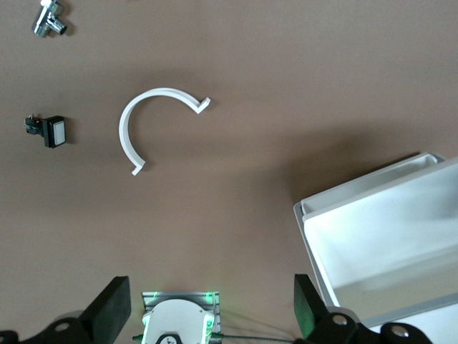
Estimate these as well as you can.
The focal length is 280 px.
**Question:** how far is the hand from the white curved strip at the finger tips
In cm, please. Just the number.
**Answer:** 35.1

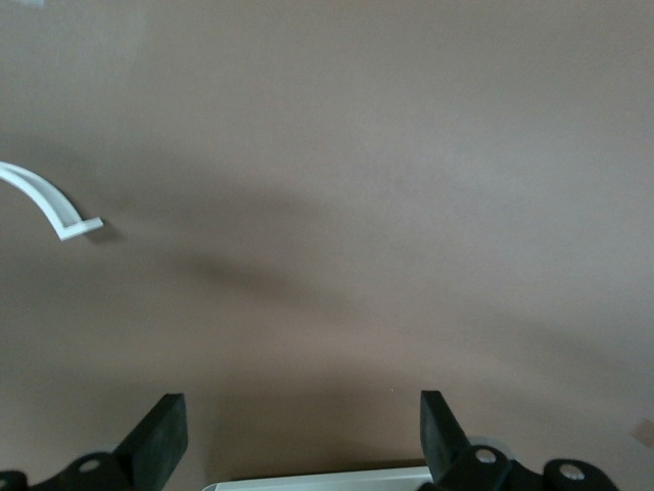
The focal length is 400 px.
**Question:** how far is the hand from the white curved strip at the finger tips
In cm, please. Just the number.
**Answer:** 27.7

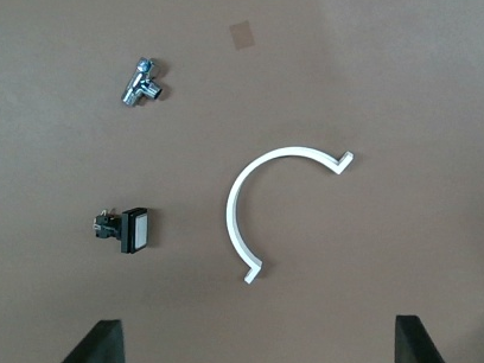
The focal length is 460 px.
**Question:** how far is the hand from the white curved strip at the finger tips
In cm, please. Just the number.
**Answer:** 38.4

